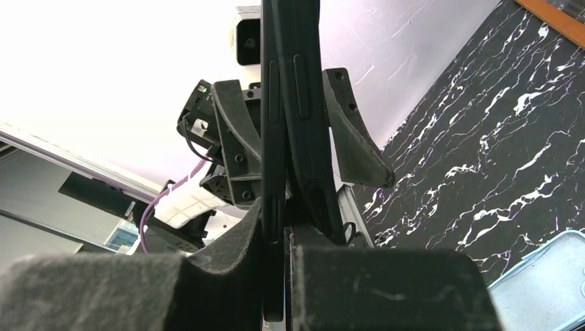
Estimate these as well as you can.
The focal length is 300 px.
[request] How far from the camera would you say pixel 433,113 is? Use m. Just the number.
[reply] 0.649
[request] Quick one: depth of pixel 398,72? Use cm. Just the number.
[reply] 71.2
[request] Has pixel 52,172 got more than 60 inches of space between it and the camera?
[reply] Yep
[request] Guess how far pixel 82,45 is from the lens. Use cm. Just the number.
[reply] 64.0
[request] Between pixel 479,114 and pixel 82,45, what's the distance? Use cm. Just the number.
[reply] 81.5
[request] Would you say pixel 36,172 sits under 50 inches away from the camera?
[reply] Nope
